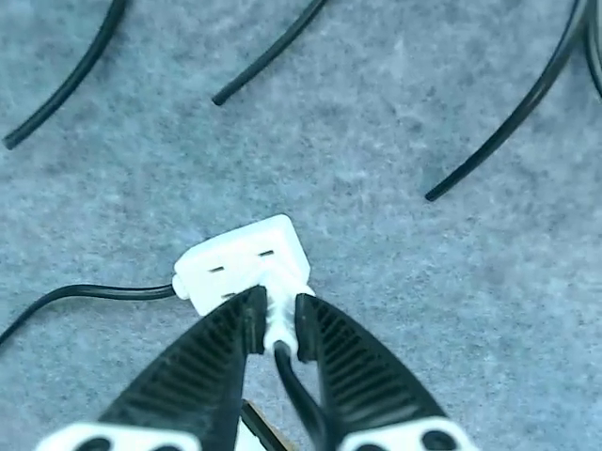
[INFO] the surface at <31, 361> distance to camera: 22.1 centimeters
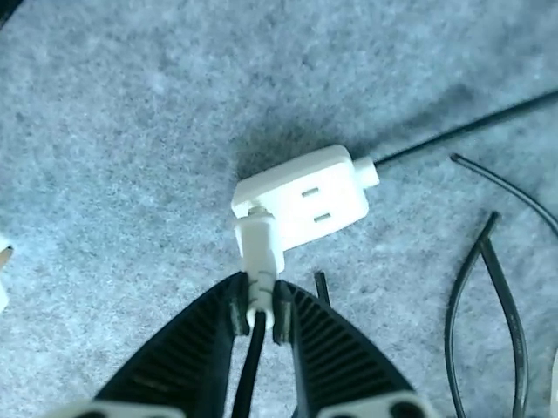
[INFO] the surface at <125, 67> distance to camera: 14.3 centimeters
